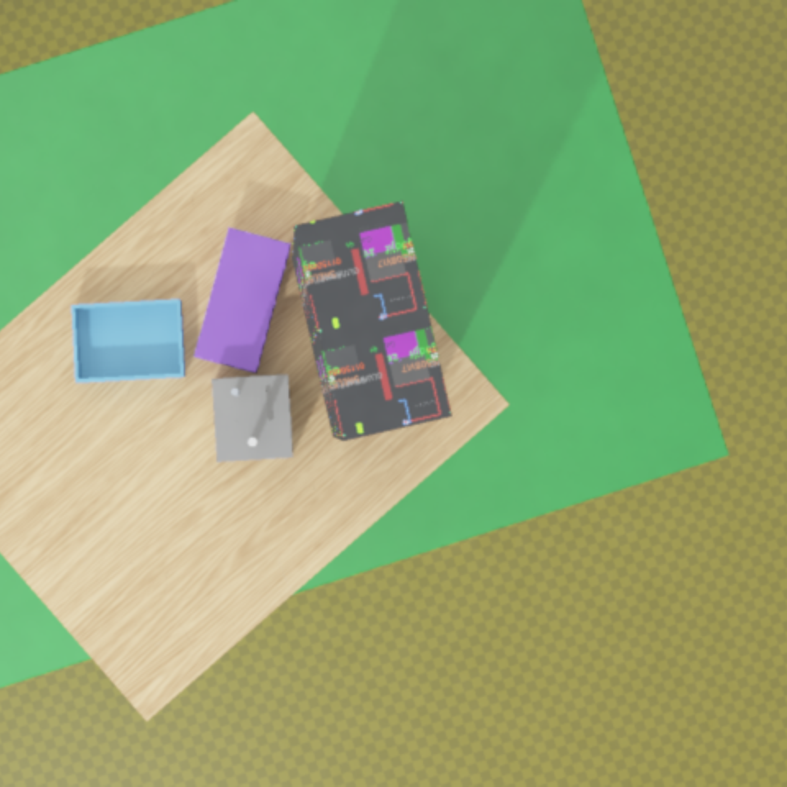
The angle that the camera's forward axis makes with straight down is 5 deg.
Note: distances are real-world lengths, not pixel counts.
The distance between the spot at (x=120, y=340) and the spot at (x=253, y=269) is 14.6 cm.
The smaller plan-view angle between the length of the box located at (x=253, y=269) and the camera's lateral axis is 75 deg.
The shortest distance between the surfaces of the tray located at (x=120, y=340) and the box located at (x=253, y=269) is 1.1 cm.
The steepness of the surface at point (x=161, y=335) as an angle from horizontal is 0 deg.
